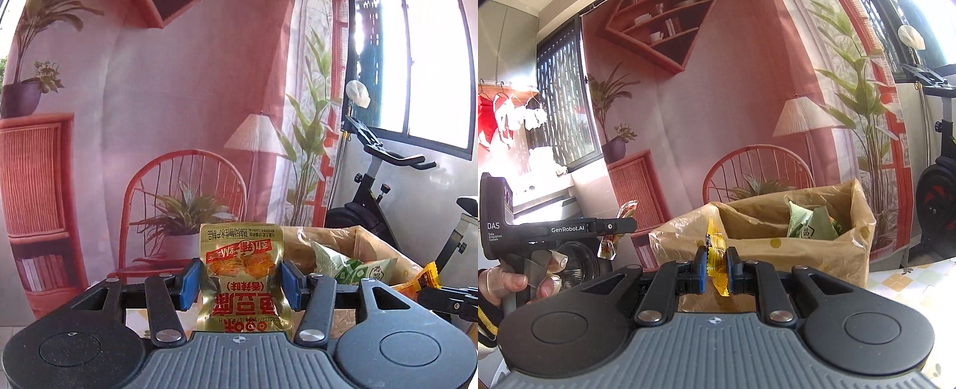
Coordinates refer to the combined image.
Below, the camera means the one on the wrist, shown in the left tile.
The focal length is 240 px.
Q: Guess how far the spot at pixel (359, 171) is from the lens.
(A) 1478 mm
(B) 720 mm
A: A
Q: Distance, the exercise bike seen at (366, 189) to the spot at pixel (214, 57)?
(A) 674 mm
(B) 1008 mm
A: B
Q: What depth would a depth sensor at the camera report for the exercise bike seen at (366, 189)?
(A) 1179 mm
(B) 351 mm
(C) 643 mm
(D) 2161 mm
A: A
Q: depth check: the potted plant seen at (186, 215) beyond the gold snack packet seen at (244, 279)?
(A) No
(B) Yes
A: B
Q: is the spot at pixel (160, 47) behind the spot at pixel (185, 262) depth-wise
(A) Yes
(B) No
A: B
